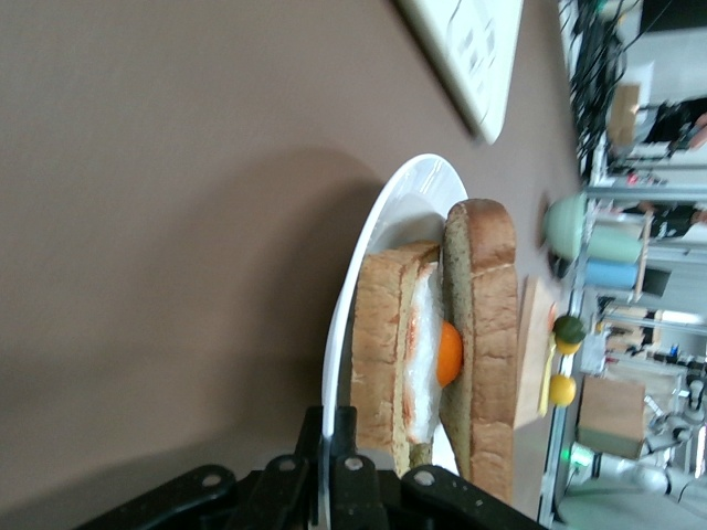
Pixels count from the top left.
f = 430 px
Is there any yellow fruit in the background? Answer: Yes, it looks like it
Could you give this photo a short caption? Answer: A black gripper reaches toward a plated egg sandwich in a busy workspace.
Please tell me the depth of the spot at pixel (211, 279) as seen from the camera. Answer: 15.4 cm
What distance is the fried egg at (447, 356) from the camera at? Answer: 19.4 cm
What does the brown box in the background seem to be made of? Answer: Cardboard
